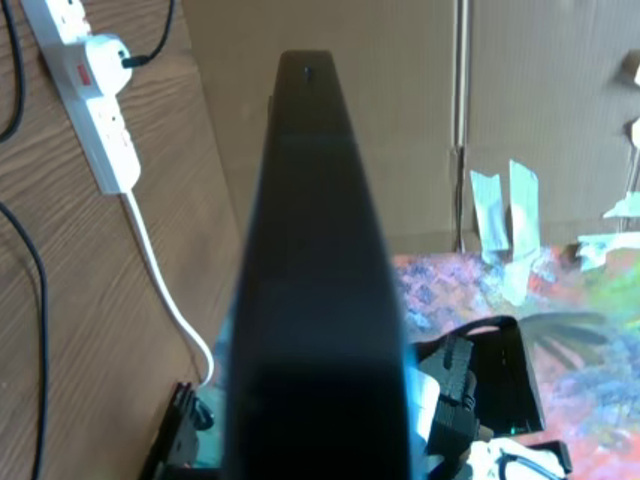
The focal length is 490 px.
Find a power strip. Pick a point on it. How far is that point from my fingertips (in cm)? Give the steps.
Where the fingertips would meet: pixel (307, 442), depth ≈ 9.5 cm
Power strip: pixel (77, 51), depth ≈ 42.1 cm
Forward = object depth - fingertip depth = 42.1 - 9.5 = 32.6 cm
Right of the fingertips ≈ -20.4 cm
Down from the fingertips ≈ -22.5 cm
Straight-line distance = sqrt(forward^2 + right^2 + down^2) = sqrt(32.6^2 + (-20.4)^2 + (-22.5)^2) = 44.6 cm
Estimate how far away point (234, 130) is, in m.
0.887
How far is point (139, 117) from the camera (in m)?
0.611
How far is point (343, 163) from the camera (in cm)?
7.5
